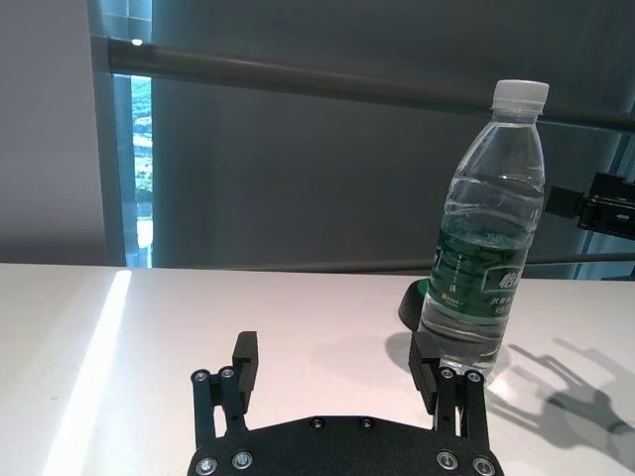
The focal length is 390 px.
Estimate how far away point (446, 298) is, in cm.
28.6
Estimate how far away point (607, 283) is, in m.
0.554
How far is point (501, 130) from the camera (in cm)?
25.4
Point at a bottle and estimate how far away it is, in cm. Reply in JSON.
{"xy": [494, 193], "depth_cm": 25.4}
